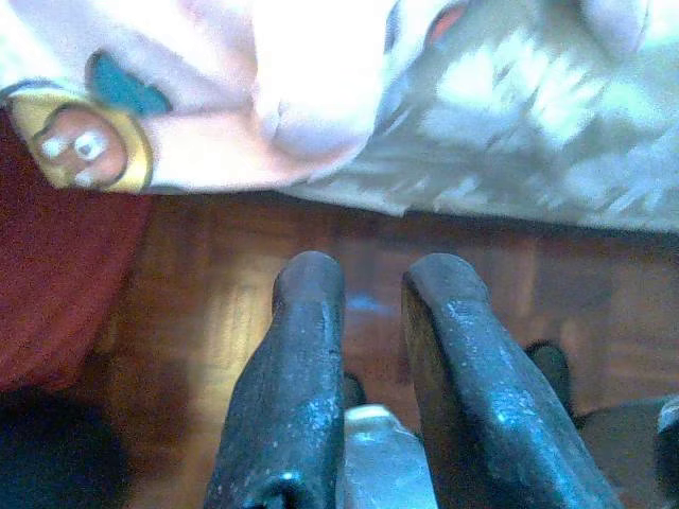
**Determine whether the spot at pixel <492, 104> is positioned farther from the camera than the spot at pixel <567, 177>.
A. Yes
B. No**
B. No

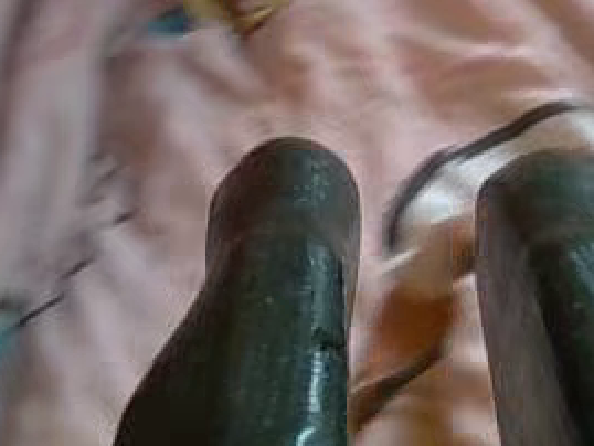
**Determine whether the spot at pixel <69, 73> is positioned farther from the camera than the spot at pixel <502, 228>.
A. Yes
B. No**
A. Yes

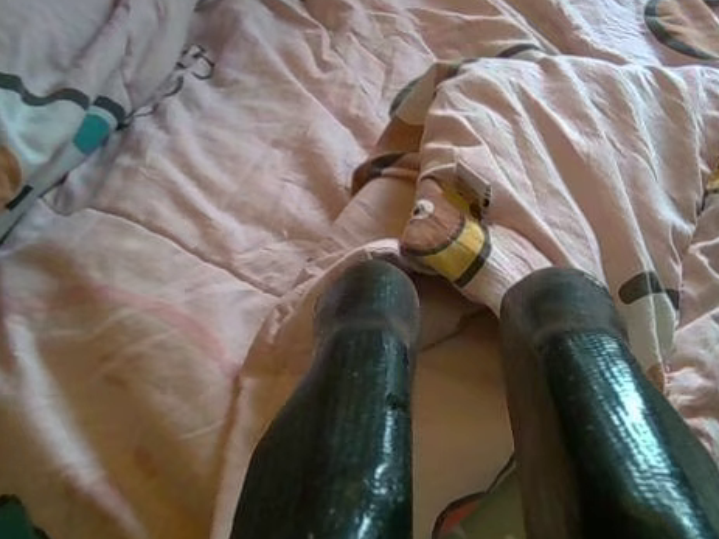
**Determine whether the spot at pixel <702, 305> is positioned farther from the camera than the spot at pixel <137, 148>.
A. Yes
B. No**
B. No

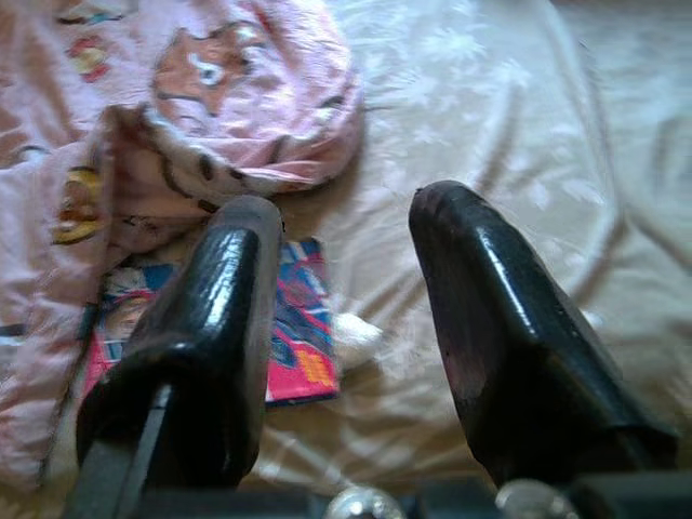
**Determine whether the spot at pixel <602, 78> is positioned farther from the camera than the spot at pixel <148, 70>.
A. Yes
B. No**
B. No

